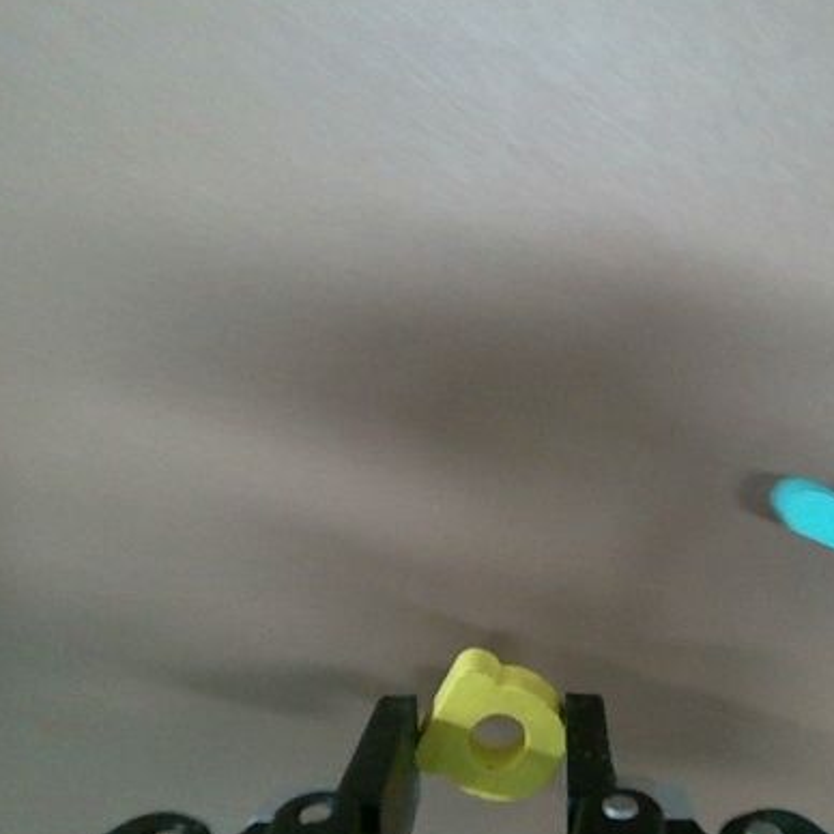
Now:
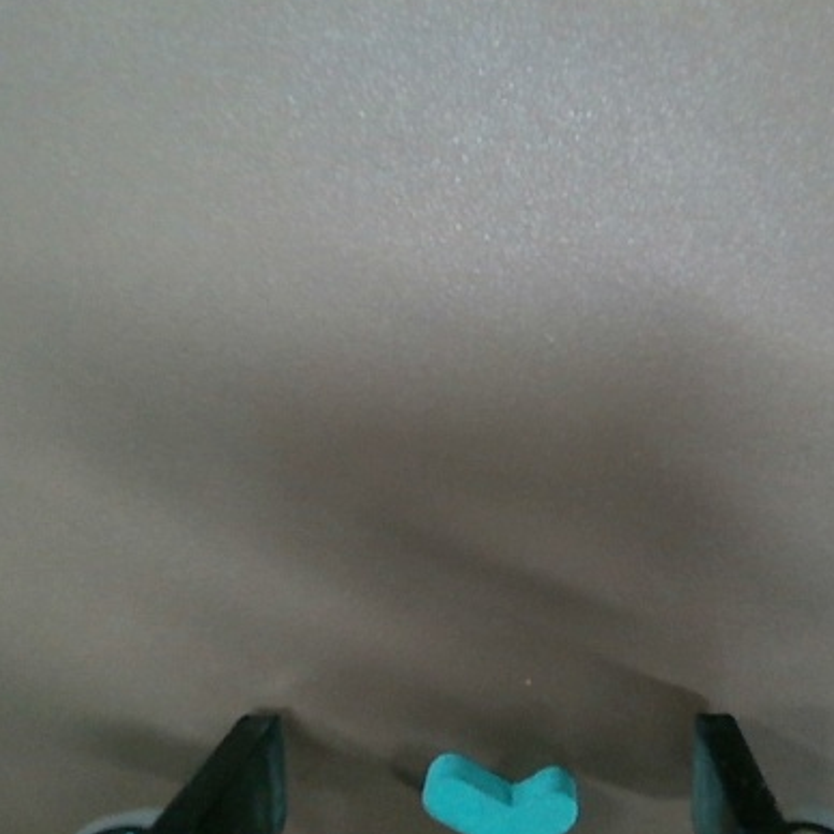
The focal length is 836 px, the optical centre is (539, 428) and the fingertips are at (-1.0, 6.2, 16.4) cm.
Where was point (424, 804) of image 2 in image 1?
[783, 521]
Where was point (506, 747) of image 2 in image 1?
out of view
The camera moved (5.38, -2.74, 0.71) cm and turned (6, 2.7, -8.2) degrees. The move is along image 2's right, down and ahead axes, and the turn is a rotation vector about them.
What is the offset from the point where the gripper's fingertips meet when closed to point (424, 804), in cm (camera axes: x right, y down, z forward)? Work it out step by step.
Match in image 1: (783, 521)
Lens distortion: small
Without the rotation = (783, 521) rotated by (-6, -2.7, 8.2) degrees = (723, 641)
Disparity in x = 723 - 424 = 299 px
Pixels from centre = 723 - 539 = 184 px
Depth = (focal length · move right - pixels from centre · move ahead) / disparity = (836 · 5.38 - 184 · 0.71) / 299 = (4497.68 - 130.64) / 299 = 4367.04 / 299 = 14.6 cm
Right of the camera = (x - centre x) · depth / focal length = (424 - 539) · 14.6 / 836 = -2.0 cm
Down from the camera = (y - centre y) · depth / focal length = (804 - 428) · 14.6 / 836 = 6.6 cm
Offset = (right, down, depth) - fingertips = (-2.0, 6.6, 14.6) - (-1.0, 6.2, 16.4) = (-1.0, 0.4, -1.8) cm
If I closed now, would that point be between the fingertips? yes
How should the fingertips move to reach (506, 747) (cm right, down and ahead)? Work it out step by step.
Match in image 1: out of view, so can't triangulate
Depth ≈ 15.1 cm
Right of the camera = (x - centre x) · depth / focal length = (506 - 539) · 15.1 / 836 = -0.6 cm
Down from the camera = (y - centre y) · depth / focal length = (747 - 428) · 15.1 / 836 = 5.8 cm
Offset = (right, down, depth) - fingertips = (-0.6, 5.8, 15.1) - (-1.0, 6.2, 16.4) = (0.4, -0.4, -1.3) cm
If I closed now, would that point be between the fingertips? yes
